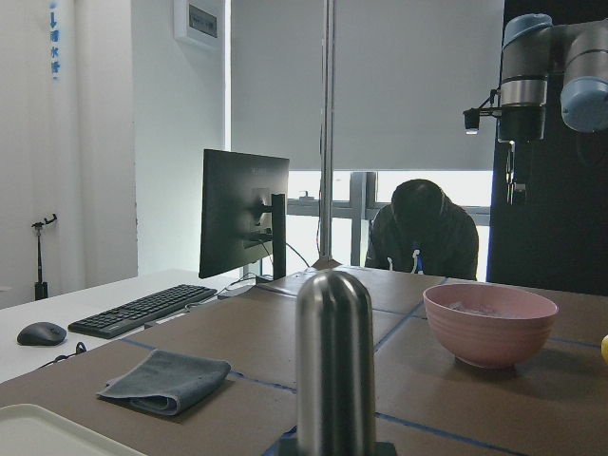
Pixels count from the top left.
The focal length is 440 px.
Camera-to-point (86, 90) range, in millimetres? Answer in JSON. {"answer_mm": 2335}
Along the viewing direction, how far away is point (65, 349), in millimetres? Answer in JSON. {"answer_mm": 980}
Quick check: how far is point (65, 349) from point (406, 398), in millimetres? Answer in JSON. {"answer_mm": 779}
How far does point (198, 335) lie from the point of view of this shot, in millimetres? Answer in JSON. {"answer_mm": 795}
